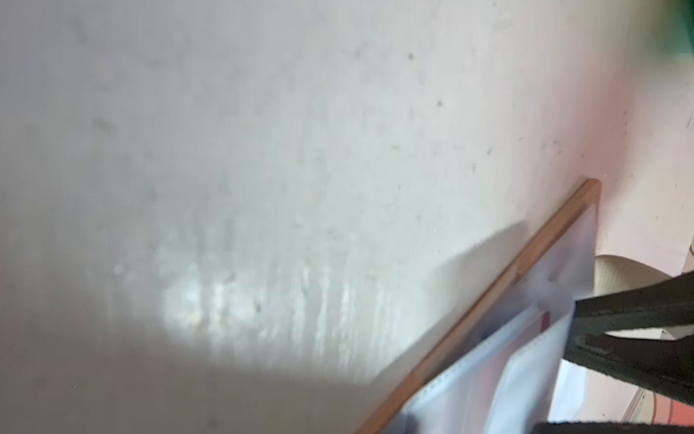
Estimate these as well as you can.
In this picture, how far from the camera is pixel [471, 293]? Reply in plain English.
Around 10.8 centimeters.
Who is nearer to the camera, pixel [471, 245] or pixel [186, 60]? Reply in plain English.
Pretty sure it's pixel [186, 60].
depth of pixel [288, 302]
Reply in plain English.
The depth is 6.7 centimeters.
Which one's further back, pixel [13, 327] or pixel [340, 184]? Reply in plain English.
It would be pixel [340, 184].
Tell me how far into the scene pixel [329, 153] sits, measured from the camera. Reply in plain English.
6.3 centimeters from the camera.
